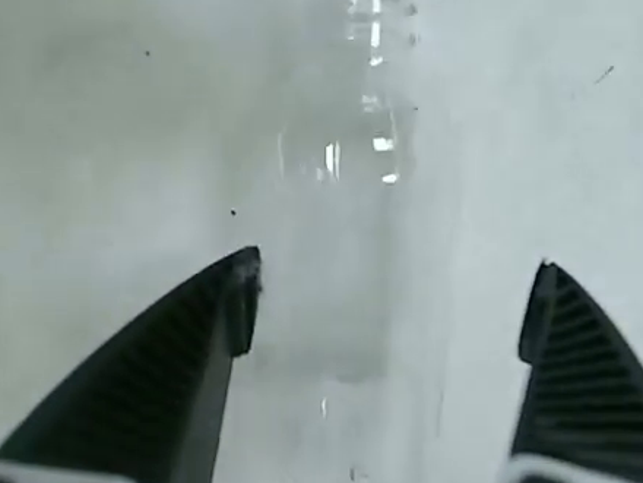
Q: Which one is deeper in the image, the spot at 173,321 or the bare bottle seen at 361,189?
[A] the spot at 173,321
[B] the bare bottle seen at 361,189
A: B
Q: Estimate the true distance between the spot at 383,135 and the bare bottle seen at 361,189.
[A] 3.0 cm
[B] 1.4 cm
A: B
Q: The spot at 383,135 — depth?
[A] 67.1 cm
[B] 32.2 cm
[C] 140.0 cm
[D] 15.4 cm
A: D
